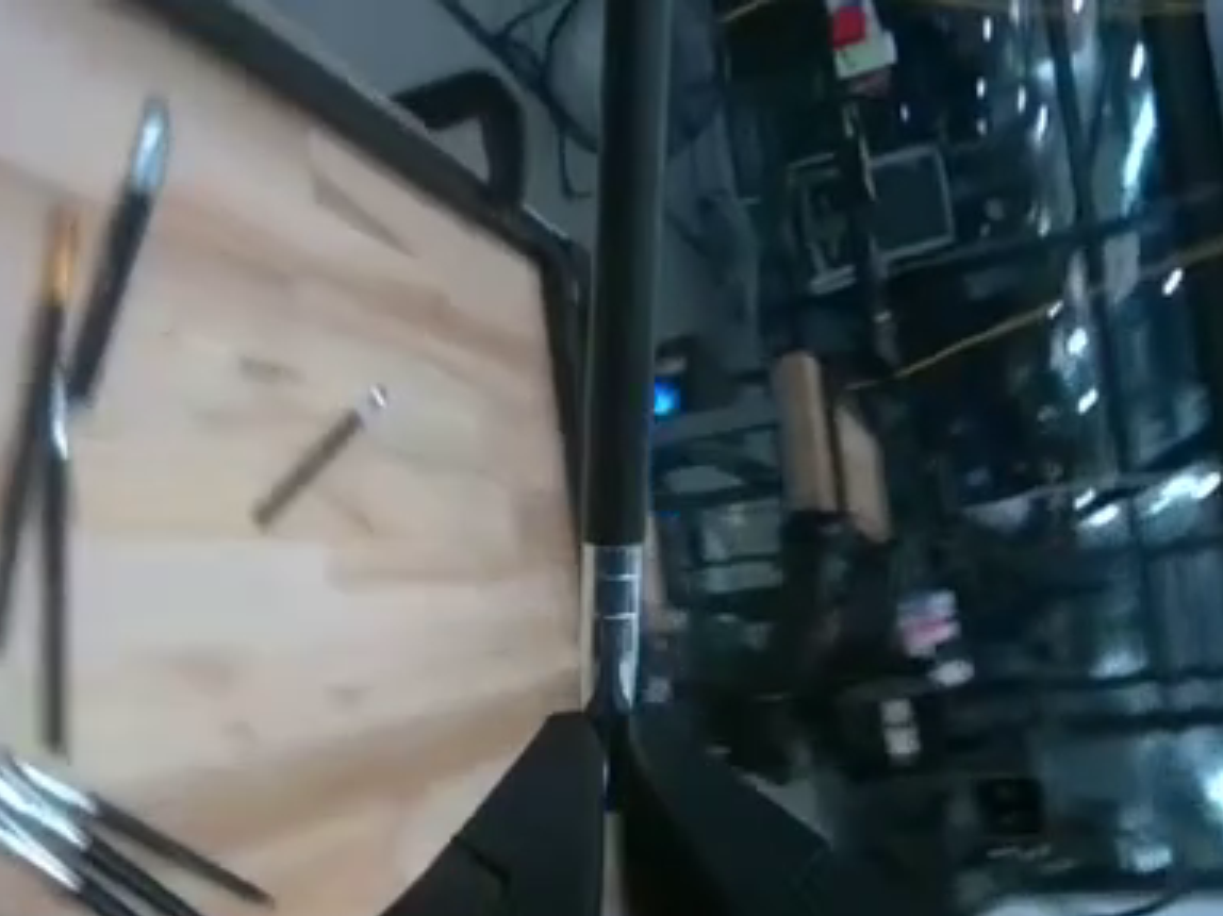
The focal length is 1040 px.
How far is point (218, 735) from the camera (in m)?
0.419
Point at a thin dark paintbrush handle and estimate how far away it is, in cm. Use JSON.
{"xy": [119, 818], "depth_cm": 36.7}
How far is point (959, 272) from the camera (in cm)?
390.7
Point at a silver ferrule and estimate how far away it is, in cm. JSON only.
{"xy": [608, 560], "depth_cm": 10.2}
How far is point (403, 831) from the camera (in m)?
0.530
